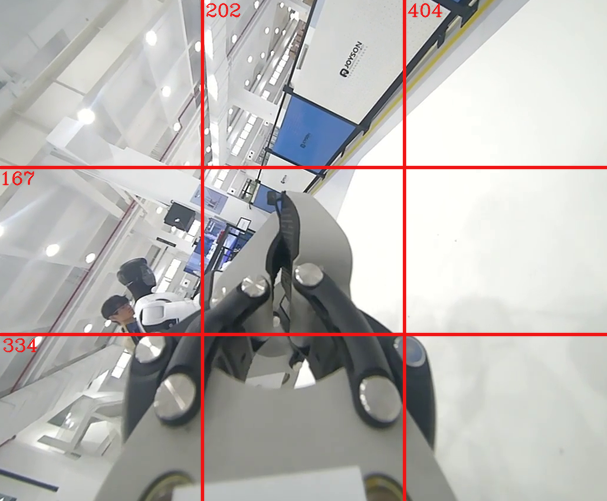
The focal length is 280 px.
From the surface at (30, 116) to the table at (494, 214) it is 5.96 m.
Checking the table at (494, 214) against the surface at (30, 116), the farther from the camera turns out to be the surface at (30, 116).
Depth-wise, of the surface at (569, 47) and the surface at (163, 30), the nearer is the surface at (569, 47).
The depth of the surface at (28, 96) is 3.51 m.
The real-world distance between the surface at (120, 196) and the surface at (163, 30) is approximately 3.82 m.
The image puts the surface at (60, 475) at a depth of 5.63 m.
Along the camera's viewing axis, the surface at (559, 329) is 0.17 m out.
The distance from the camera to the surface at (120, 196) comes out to 6.05 m.
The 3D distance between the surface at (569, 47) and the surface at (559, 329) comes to 0.24 m.
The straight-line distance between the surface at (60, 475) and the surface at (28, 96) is 7.22 m.
